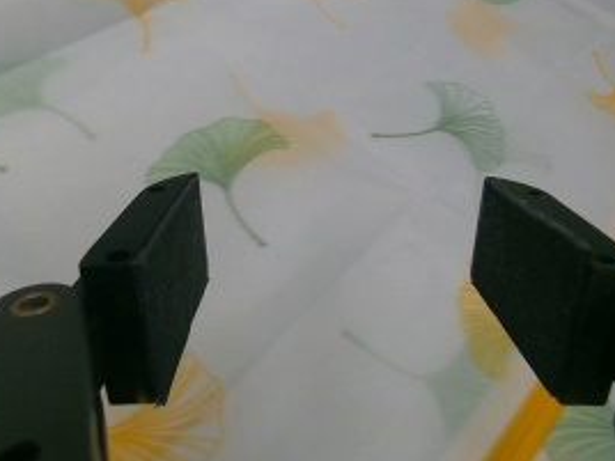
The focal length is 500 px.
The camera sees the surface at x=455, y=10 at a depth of 27.3 cm.
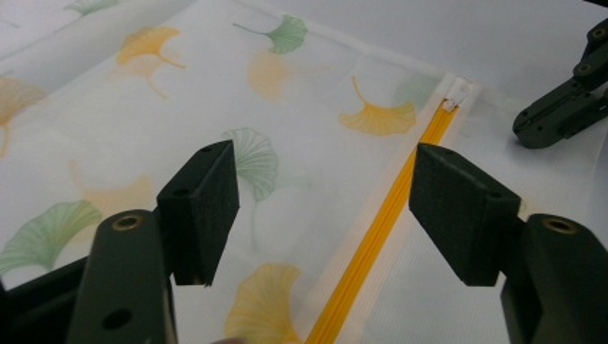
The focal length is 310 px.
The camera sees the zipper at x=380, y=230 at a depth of 16.5 cm.
